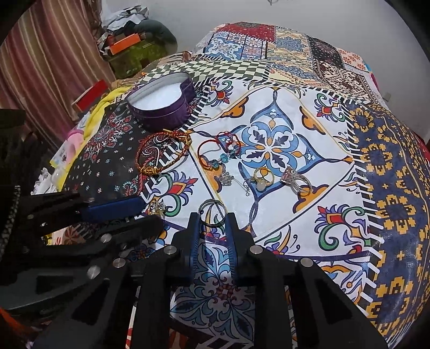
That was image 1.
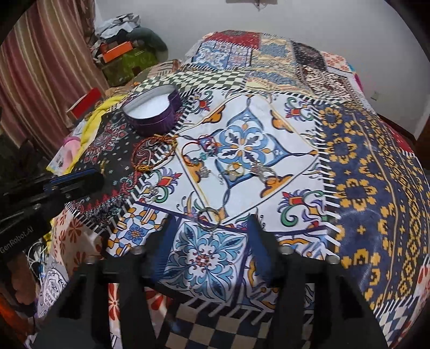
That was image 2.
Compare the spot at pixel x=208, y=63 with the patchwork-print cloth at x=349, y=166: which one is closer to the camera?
The patchwork-print cloth at x=349, y=166
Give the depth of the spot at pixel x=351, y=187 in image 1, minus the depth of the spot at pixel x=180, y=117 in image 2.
-143 millimetres
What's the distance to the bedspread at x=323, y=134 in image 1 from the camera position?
147 millimetres
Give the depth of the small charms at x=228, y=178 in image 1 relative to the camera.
146 millimetres
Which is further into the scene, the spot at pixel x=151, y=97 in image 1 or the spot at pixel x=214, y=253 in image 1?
The spot at pixel x=151, y=97 in image 1
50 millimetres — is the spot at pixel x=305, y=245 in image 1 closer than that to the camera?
No
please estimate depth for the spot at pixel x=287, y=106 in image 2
201 millimetres
